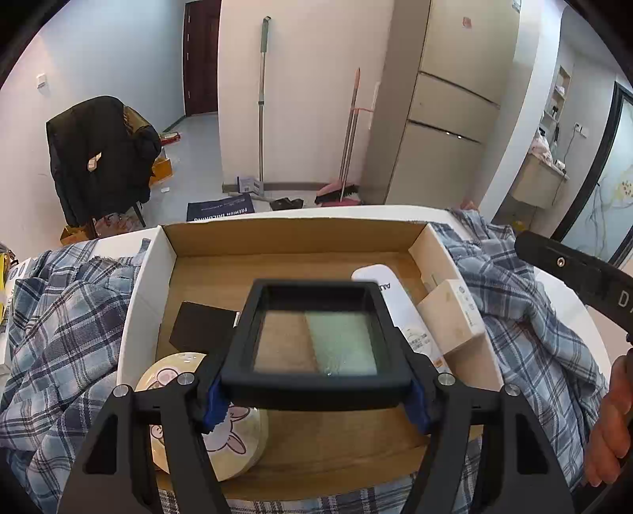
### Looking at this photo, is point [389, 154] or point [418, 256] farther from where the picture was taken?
point [389, 154]

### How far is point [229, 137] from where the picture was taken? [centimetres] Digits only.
127.8

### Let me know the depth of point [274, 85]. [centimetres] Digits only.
106.9

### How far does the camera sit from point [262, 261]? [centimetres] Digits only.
20.5

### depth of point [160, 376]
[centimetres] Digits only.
9.4

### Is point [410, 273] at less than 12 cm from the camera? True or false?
false

